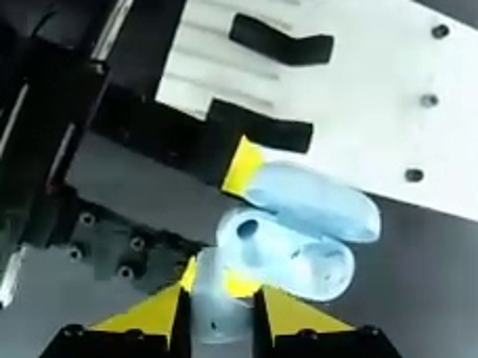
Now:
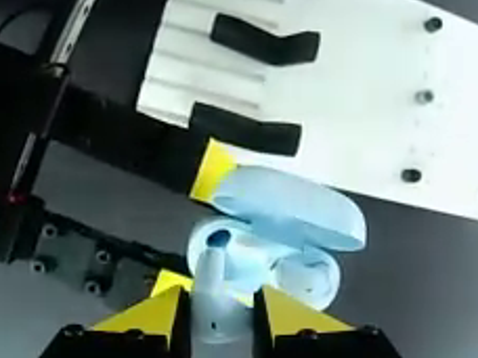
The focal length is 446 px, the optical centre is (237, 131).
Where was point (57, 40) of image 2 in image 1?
[98, 38]
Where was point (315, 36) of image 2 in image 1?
[329, 39]
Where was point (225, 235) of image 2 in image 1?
[253, 225]
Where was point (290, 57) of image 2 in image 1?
[304, 58]
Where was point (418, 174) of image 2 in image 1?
[420, 175]
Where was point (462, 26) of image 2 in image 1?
[467, 34]
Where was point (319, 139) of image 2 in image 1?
[329, 137]
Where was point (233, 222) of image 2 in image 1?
[261, 213]
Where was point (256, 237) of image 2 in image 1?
[281, 227]
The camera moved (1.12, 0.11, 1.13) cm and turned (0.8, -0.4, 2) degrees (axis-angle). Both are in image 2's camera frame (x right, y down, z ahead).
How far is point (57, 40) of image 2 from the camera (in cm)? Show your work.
In image 1: (98, 38)
Lens distortion: too large to triangulate
Depth ≈ 14.4 cm
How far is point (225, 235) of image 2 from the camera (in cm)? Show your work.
In image 1: (253, 225)
Lens distortion: small
With the camera's turn undone = (253, 225) rotated by (-0.8, 0.4, -2) degrees = (260, 231)
Shift in x = 260 − 225 = 35 px
Pixels from centre = 260 − 237 = 23 px
Depth = (focal length × move right − pixels from centre × move ahead) ÷ shift = (446 × 1.12 − 23 × 1.13) ÷ 35 = (499.52 − 25.99) ÷ 35 = 473.53 ÷ 35 = 13.5 cm
